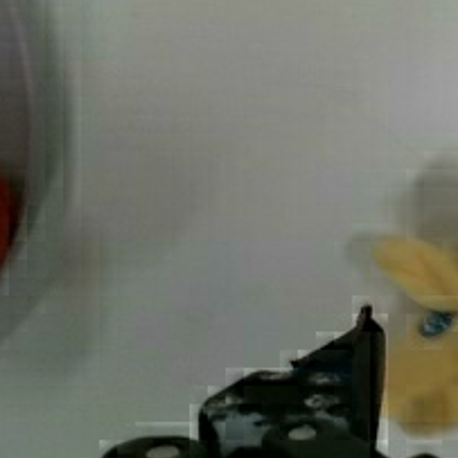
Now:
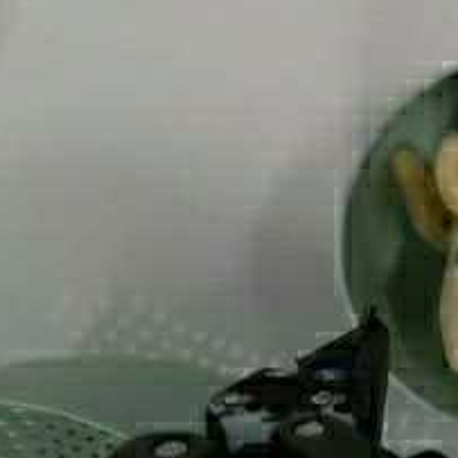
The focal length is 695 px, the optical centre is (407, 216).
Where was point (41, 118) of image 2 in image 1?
out of view
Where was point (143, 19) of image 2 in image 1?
out of view
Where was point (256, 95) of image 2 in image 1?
out of view
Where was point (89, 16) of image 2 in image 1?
out of view
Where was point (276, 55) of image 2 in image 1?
out of view
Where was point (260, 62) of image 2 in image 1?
out of view
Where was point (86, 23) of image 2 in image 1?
out of view
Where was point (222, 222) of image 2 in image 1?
out of view
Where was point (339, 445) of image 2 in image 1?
on the gripper
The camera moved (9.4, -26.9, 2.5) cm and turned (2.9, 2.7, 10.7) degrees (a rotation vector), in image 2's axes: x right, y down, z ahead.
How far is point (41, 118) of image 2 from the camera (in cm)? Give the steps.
Same point in image 1: out of view, so can't triangulate
Estimated depth ≈ 29.4 cm
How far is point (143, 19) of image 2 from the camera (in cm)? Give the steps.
Same point in image 1: out of view, so can't triangulate
Estimated depth ≈ 29.7 cm
